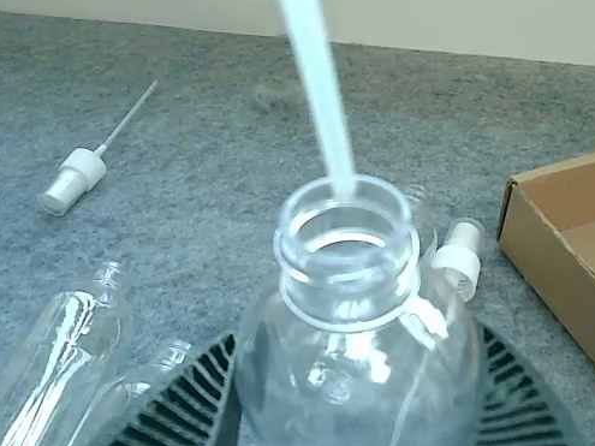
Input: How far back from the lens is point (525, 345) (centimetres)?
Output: The distance between the lens and point (525, 345) is 22.8 centimetres.
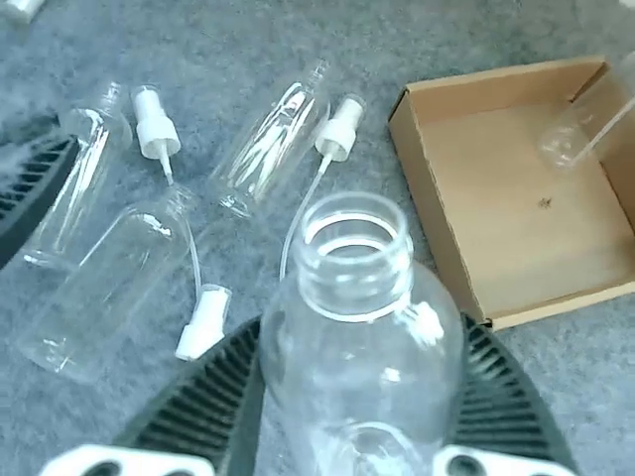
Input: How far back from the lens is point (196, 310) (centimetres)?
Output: The distance between the lens and point (196, 310) is 24.5 centimetres.
